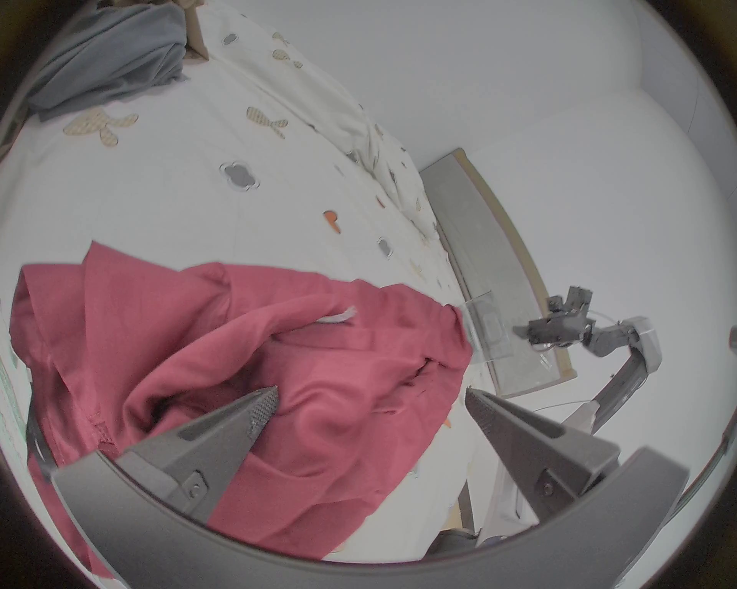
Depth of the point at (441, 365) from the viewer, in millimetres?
346 mm

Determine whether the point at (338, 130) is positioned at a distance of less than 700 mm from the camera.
yes

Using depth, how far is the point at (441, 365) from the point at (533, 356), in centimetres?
79.1 cm

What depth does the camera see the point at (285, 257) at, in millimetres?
190 mm

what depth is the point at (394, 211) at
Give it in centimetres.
55.9 cm

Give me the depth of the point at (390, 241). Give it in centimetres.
43.5 cm

